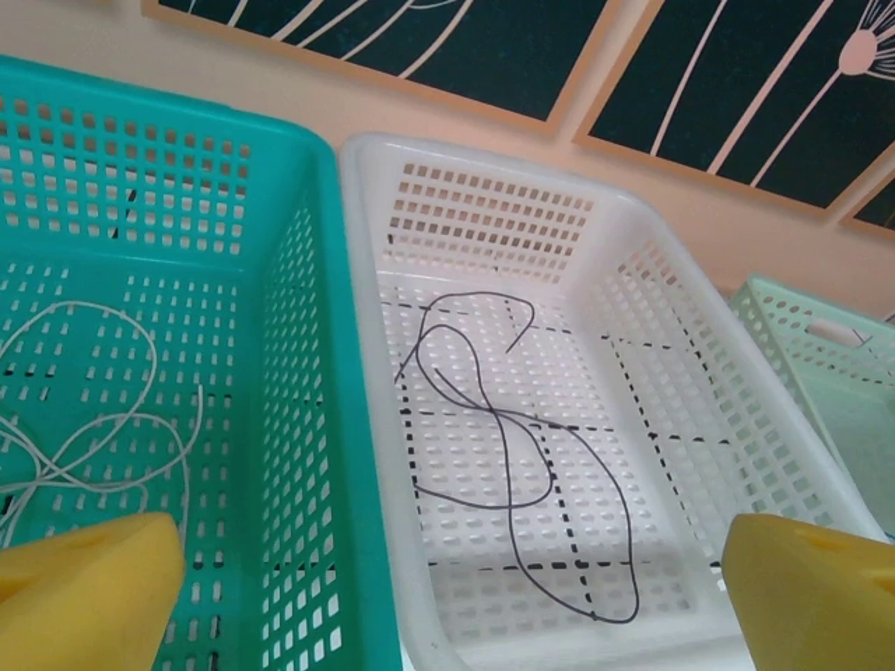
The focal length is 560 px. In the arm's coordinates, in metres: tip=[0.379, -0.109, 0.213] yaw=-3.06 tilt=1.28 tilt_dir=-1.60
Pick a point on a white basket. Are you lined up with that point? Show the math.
White basket: at (629, 238)
Where the gripper would land, going straight down: below the image
Error right in the image ≈ 0.199 m
Error up in the image ≈ 0.342 m
Image right, in the arm's axes = (cos(yaw), sin(yaw)) = (cos(-3.06), sin(-3.06)) = (-0.997, -0.082)
Image up, in the arm's axes = (-sin(yaw), cos(yaw)) = (0.082, -0.997)
Move = error right · image right + error up · image up = 0.199 · (-0.997, -0.082) + 0.342 · (0.082, -0.997) = (-0.170, -0.357) m
Target = tip + move = (0.379, -0.109) + (-0.170, -0.357) = (0.209, -0.466) m
Length of the move = √((-0.170)² + (-0.357)²) = 0.395 m
Lined up (within 0.02 m)? 0.395 ≥ 0.02, so no
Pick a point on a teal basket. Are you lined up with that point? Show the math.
Teal basket: at (169, 126)
Where the gripper would land, going straight down: below the image
Error right in the image ≈ -0.139 m
Error up in the image ≈ 0.276 m
Image right, in the arm's axes = (cos(yaw), sin(yaw)) = (cos(-3.06), sin(-3.06)) = (-0.997, -0.082)
Image up, in the arm's axes = (-sin(yaw), cos(yaw)) = (0.082, -0.997)
Move = error right · image right + error up · image up = -0.139 · (-0.997, -0.082) + 0.276 · (0.082, -0.997) = (0.161, -0.264) m
Target = tip + move = (0.379, -0.109) + (0.161, -0.264) = (0.540, -0.373) m
Length of the move = √(0.161² + (-0.264)²) = 0.309 m
Lined up (within 0.02 m)? 0.309 ≥ 0.02, so no
